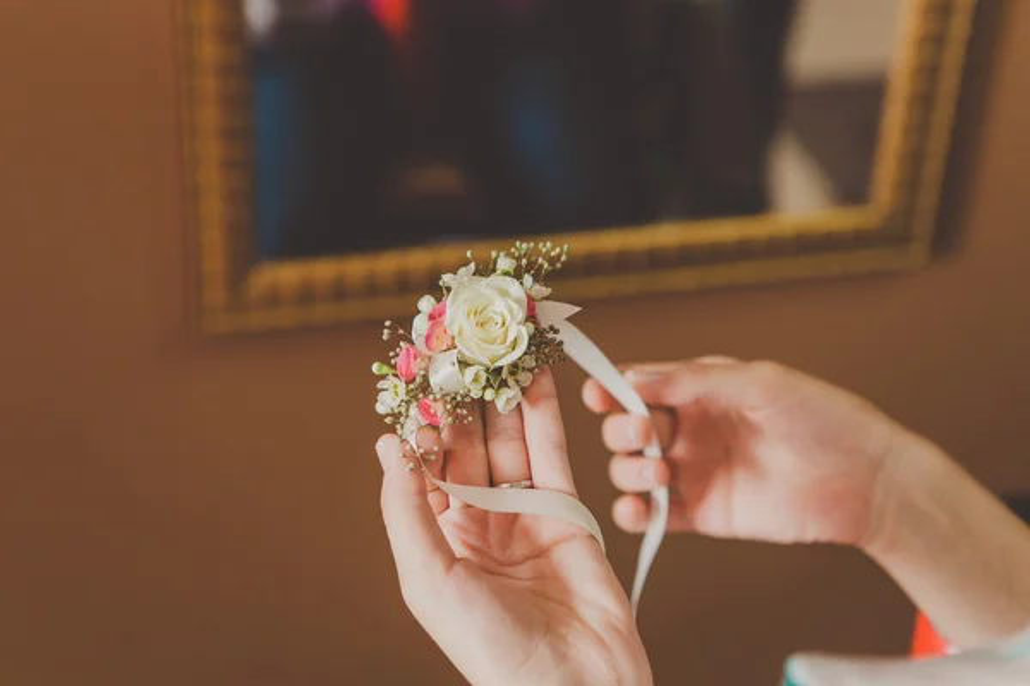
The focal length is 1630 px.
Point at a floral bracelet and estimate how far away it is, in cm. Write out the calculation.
Pixel: (471, 342)
Opposite edges: (387, 422), (567, 246)
Apparent size = sqrt((567 - 387)^2 + (422 - 246)^2) = 252 px
Physical size: about 9.5 cm
Depth = focal length * physical size / apparent size = 1630 * 9.5 / 252 = 61.4 cm
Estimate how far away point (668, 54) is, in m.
0.845
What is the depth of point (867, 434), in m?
0.733
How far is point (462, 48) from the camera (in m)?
0.805
